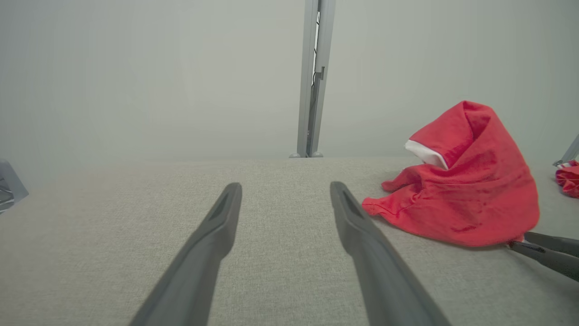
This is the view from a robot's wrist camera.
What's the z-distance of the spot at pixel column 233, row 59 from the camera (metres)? around 0.574 metres
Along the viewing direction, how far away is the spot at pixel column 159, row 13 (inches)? around 20.1 inches
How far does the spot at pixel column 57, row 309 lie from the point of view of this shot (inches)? around 6.9 inches
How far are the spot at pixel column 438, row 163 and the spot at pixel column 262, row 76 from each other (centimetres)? around 49.8 centimetres
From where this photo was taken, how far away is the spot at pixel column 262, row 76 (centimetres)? around 60.2 centimetres
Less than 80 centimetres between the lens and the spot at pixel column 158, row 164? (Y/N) Y
